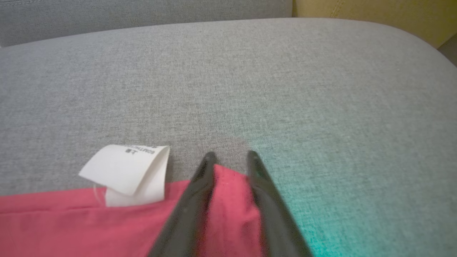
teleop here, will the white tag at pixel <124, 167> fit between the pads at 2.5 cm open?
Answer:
No.
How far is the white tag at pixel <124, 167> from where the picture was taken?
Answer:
Around 0.081 m.
